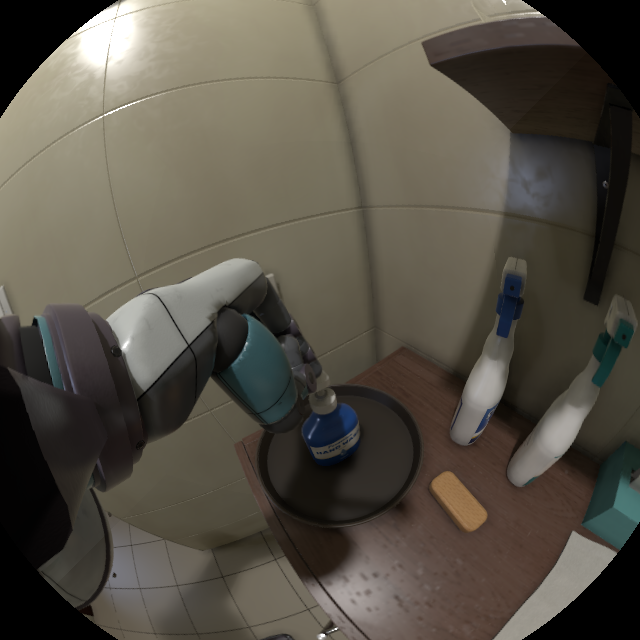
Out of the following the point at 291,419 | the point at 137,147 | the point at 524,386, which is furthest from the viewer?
the point at 524,386

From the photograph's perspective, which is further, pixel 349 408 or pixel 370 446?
pixel 370 446

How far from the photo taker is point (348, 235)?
0.446m

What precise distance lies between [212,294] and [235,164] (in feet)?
1.054

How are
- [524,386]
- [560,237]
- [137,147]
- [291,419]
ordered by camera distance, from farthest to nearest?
[524,386], [137,147], [560,237], [291,419]

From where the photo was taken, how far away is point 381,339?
0.580 m

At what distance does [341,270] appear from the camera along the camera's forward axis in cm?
46.8

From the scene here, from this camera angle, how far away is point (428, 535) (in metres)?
0.168

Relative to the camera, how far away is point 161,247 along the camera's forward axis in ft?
0.914

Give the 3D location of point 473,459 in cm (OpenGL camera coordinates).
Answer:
(22.7, -20.7, -23.9)

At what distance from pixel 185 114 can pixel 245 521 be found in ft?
4.059

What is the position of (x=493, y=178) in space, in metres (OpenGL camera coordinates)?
(0.225, 0.184, -0.194)

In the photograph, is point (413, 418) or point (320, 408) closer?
point (320, 408)

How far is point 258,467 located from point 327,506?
117 millimetres

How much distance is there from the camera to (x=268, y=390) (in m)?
0.102

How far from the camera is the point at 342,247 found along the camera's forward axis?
449 millimetres

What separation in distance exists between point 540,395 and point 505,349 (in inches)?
6.49

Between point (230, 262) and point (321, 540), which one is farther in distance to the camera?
point (321, 540)

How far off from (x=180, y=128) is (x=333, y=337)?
0.517 m

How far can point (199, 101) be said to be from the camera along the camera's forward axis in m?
0.207

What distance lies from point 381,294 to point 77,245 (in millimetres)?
607

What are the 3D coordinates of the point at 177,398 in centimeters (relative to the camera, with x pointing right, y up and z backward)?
(-4.8, -2.6, -6.3)

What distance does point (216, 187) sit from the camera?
0.289 meters
